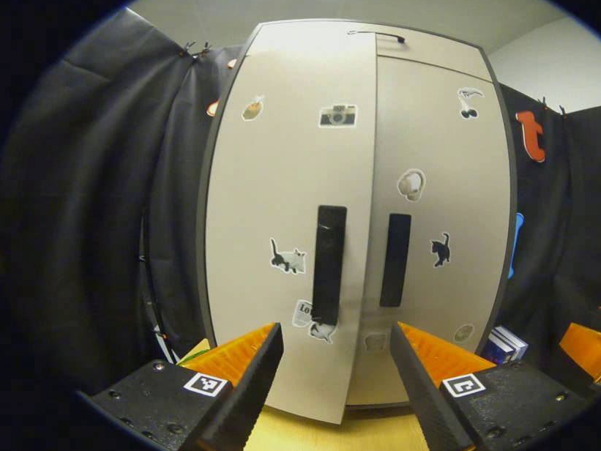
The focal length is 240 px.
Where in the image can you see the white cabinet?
(354, 39)

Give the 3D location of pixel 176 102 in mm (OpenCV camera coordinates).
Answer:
(-511, -531, 707)

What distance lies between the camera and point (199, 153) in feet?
2.420

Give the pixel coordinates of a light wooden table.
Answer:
[310,440]

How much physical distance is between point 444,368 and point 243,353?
0.329 ft

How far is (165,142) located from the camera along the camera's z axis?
0.701 meters

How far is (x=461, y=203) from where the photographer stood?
255 mm

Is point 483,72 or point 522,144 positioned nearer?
point 483,72

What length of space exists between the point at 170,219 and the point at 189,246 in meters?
0.126

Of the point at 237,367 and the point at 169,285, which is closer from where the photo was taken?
the point at 237,367

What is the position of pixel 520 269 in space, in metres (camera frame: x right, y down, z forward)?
(0.706, 0.169, 0.500)

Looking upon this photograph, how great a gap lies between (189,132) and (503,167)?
91.8 cm

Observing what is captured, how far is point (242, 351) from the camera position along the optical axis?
106 millimetres

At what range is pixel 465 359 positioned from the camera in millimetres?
75

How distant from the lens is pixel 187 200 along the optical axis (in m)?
0.749

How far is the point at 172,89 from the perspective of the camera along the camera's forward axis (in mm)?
669

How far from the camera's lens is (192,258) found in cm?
76.5

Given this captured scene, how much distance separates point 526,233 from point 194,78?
1.435 metres

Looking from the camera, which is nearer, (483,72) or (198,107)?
(483,72)
